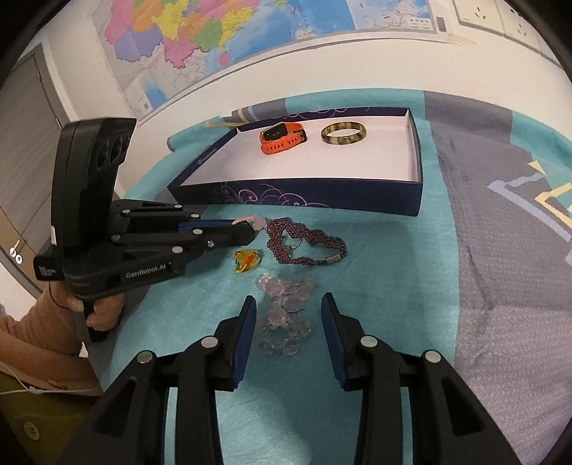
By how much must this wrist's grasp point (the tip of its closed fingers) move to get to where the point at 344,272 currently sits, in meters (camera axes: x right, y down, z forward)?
(0.035, -0.020, 0.010)

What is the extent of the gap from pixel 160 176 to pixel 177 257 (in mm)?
407

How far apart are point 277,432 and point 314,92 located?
0.46 meters

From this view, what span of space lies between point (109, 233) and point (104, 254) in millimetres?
27

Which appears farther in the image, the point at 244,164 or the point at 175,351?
the point at 244,164

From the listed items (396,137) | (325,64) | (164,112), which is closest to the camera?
(396,137)

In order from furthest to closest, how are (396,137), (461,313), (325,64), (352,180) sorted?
(325,64) > (396,137) > (352,180) > (461,313)

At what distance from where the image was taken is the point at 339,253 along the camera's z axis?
0.480ft

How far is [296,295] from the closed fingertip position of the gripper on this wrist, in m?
0.01

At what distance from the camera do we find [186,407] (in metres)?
0.04

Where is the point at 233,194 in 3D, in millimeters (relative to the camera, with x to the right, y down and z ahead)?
(-56, -55, 216)

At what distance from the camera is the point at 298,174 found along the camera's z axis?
229 mm

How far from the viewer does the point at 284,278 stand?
15.0 cm

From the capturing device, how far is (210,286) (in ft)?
0.55

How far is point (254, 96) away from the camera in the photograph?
385 mm

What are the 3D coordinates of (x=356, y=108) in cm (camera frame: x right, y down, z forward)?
(9.7, -19.5, 25.3)

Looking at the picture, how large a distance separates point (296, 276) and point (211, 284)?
0.234 ft

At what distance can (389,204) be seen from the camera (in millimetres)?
150

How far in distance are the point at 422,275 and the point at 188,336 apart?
0.546ft

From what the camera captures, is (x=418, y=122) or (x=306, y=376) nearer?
(x=306, y=376)

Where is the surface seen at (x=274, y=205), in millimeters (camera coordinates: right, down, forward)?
(-13, -40, 207)

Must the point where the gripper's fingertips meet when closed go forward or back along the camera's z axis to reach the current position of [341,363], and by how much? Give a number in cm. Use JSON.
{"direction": "back", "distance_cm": 5.6}

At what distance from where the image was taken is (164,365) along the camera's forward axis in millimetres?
66

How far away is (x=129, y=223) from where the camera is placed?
138mm

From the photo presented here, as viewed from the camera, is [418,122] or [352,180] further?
[418,122]

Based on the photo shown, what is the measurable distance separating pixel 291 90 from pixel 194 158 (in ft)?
0.80

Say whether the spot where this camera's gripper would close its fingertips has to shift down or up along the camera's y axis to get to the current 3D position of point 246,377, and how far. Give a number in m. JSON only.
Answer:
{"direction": "down", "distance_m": 0.040}
